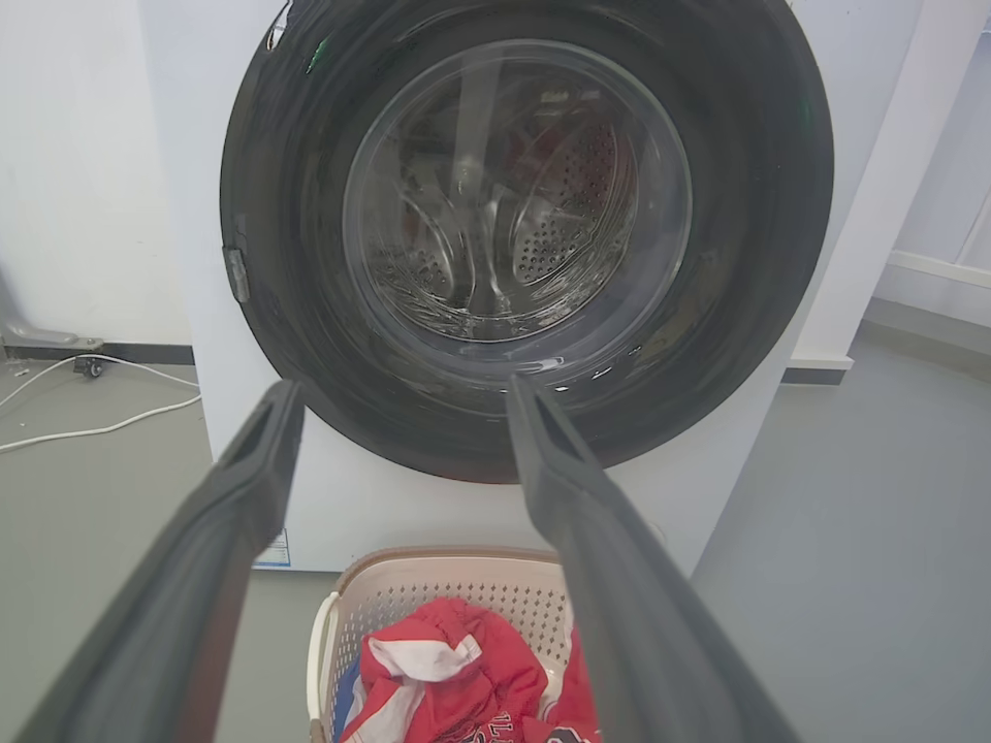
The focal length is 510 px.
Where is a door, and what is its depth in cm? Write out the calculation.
Position in the image: (268, 206)
Edges: (223, 241), (820, 241)
Size in pixels = 820 - 223 = 597 px
Actual size ~ 48.6 cm
Distance = focal length * actual size / size in pixels = 510 * 48.6 / 597 = 41.5 cm
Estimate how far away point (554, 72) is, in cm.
39.8
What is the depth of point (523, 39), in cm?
37.4
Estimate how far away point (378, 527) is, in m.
0.62
